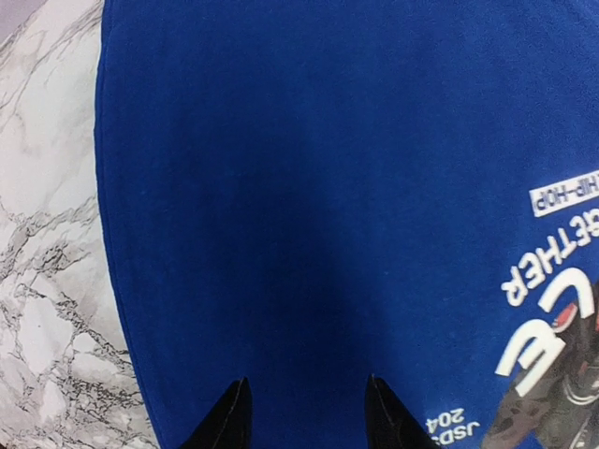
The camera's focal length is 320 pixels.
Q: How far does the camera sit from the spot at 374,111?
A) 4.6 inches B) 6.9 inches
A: A)
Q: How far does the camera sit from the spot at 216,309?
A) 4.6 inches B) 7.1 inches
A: A)
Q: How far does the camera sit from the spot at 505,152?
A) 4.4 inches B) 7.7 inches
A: A)
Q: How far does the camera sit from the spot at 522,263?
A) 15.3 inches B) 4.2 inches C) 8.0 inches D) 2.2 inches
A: B)
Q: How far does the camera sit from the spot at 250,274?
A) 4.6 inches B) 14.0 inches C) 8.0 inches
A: A)
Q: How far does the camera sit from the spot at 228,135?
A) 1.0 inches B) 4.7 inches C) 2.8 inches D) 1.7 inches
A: B)
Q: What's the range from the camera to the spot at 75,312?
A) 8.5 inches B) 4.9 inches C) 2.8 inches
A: B)
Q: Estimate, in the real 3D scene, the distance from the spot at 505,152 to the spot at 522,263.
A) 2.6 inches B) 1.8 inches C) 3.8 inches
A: B)
